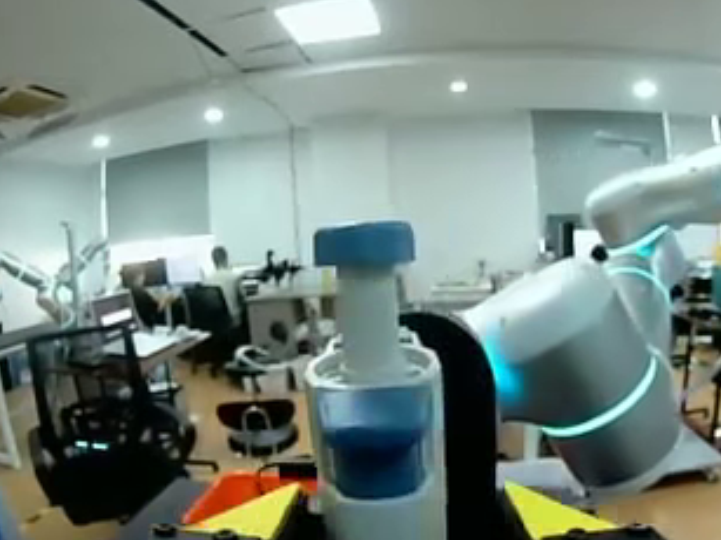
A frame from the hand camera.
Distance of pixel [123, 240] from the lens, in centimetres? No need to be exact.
582 cm
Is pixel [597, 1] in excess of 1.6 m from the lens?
Yes
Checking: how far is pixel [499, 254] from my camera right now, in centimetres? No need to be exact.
521 cm
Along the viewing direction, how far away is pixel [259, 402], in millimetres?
1865 mm
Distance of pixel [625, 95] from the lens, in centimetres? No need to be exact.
437 cm
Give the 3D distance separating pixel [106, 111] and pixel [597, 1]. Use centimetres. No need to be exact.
402 cm
